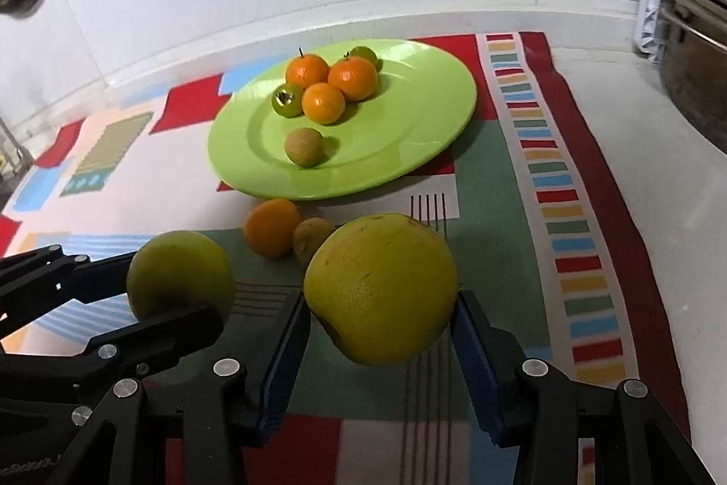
If pixel size alone were used to judge real size, would that method overestimate or underestimate the small yellow fruit at (311,233) relative to the large yellow fruit at (382,283)?
Underestimate
If the large yellow fruit at (382,283) and the small yellow fruit at (311,233) were lined up directly in front of the lens without changing how far each is from it, which would be at least partly hidden, the large yellow fruit at (382,283) or the small yellow fruit at (311,233)?
The small yellow fruit
